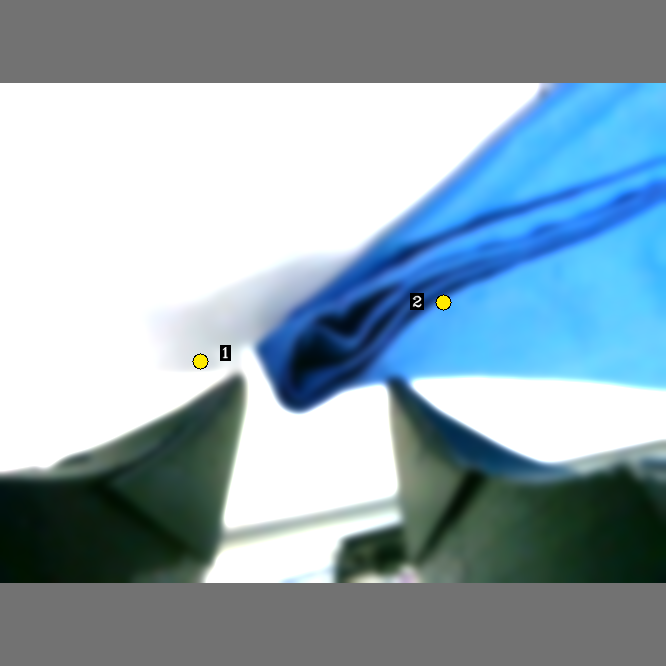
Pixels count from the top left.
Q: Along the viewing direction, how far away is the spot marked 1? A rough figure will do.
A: Around 0.15 meters
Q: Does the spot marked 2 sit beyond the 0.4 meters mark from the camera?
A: No
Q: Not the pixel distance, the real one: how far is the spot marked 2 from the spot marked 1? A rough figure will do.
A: Around 0.09 meters
